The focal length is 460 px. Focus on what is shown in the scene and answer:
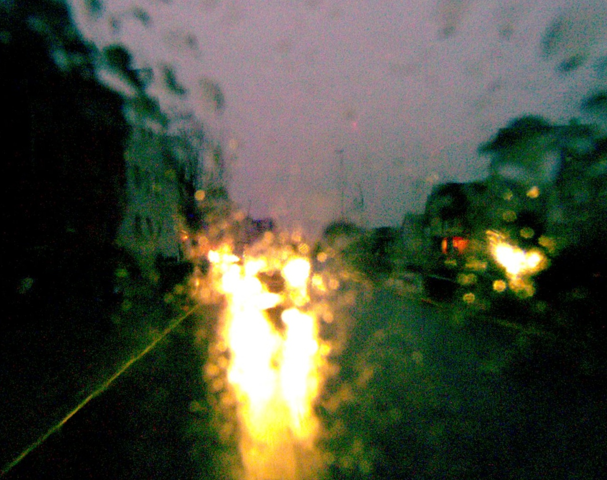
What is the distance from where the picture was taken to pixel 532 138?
44984 millimetres

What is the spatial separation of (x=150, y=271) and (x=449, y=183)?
66.5 meters

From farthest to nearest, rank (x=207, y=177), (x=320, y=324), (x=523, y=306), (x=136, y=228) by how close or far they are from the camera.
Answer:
1. (x=136, y=228)
2. (x=207, y=177)
3. (x=320, y=324)
4. (x=523, y=306)

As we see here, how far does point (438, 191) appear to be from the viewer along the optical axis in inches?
3185

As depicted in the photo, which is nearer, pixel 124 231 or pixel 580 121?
pixel 124 231

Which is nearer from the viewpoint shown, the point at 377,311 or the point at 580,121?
the point at 377,311

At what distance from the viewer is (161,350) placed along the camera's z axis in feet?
25.9

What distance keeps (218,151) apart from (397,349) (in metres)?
16.3

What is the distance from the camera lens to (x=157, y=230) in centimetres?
2771

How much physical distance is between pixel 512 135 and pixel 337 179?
72.8 feet

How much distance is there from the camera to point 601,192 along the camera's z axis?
32.7 meters

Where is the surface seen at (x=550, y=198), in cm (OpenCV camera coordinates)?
(1894, -319, 3832)

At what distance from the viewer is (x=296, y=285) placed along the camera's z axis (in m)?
15.6

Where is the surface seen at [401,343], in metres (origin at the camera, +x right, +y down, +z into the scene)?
(1.64, 1.82, 8.17)

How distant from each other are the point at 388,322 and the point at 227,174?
45.1 feet

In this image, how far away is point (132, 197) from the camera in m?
22.7

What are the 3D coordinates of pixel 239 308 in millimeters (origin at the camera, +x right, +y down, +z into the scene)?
(-2014, 2068, 13668)

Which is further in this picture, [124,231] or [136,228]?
[136,228]

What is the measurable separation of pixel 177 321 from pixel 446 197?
241 ft

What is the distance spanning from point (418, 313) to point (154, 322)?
6602mm

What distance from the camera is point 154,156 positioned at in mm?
26743

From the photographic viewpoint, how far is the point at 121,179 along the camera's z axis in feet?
68.6

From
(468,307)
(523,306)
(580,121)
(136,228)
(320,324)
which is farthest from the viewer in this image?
(580,121)
